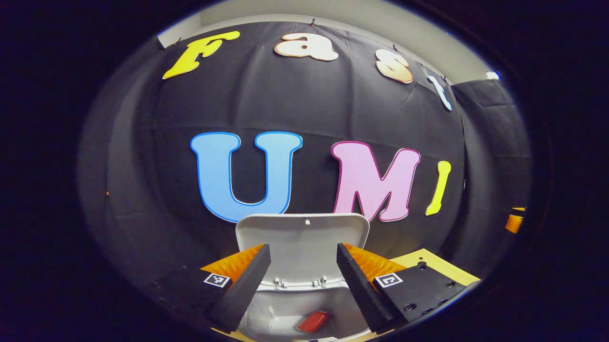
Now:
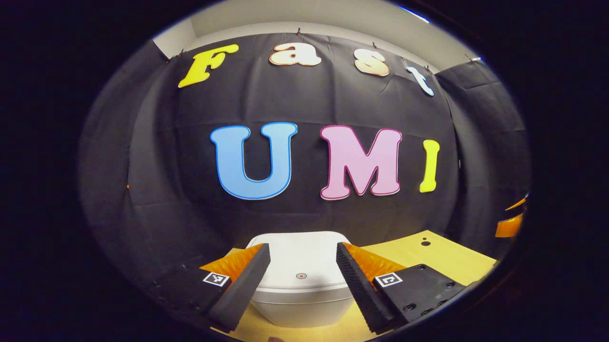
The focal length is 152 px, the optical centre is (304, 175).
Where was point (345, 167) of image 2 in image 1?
[356, 193]
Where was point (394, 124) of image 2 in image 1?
[412, 142]
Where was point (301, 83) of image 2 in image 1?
[311, 82]
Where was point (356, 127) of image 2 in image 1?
[374, 144]
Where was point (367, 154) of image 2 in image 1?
[382, 178]
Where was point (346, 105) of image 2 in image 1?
[364, 116]
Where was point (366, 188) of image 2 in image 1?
[375, 215]
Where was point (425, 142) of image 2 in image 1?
[440, 164]
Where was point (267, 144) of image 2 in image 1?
[262, 159]
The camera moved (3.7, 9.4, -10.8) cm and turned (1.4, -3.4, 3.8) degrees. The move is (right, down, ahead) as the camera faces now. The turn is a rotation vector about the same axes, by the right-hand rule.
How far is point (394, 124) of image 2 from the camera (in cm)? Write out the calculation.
Match in image 1: (412, 142)
Lens distortion: too large to triangulate
Depth by eye ≈ 54.4 cm
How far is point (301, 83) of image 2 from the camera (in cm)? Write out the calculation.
Match in image 1: (311, 82)
Lens distortion: too large to triangulate
Depth by eye ≈ 51.0 cm
